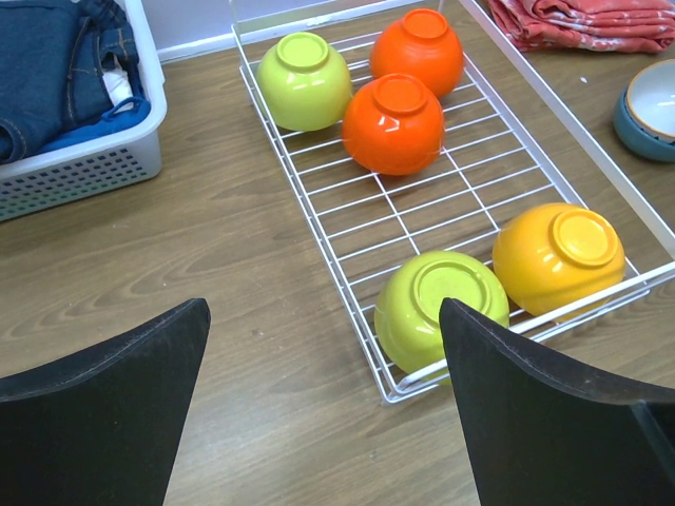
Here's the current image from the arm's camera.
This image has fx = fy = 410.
[INFO] sensor-to-point (264,287) distance: 41.7 centimetres.
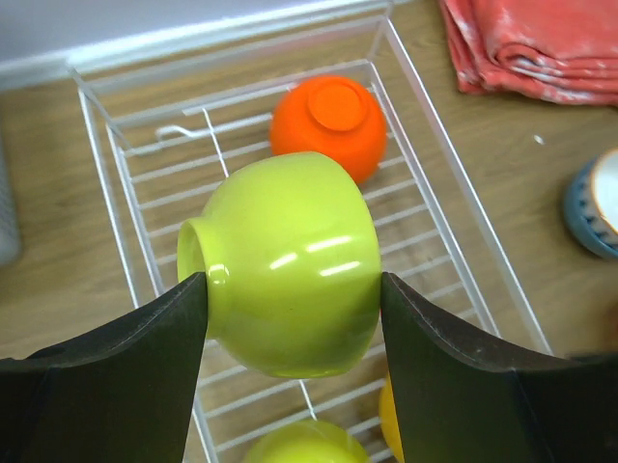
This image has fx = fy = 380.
[INFO] sensor-to-point (340,443) distance: 27.4 centimetres.
